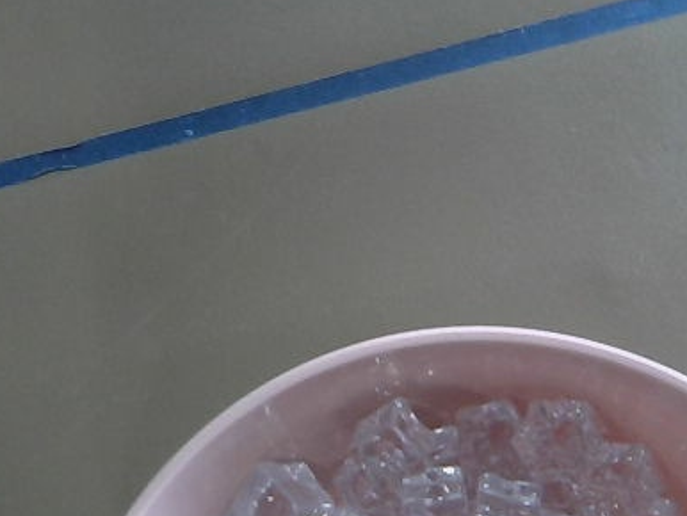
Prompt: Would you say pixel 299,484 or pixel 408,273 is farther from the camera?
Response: Pixel 408,273.

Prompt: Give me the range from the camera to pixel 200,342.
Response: 303 mm.

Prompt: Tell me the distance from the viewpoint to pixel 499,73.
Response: 297 mm.

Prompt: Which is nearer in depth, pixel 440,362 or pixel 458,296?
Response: Pixel 440,362.

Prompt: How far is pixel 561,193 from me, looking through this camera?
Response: 291 mm.

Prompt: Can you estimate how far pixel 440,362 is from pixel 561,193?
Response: 107 mm.

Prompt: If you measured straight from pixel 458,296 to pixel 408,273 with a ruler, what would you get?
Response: 19 mm.

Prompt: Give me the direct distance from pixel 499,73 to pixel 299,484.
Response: 159 mm.

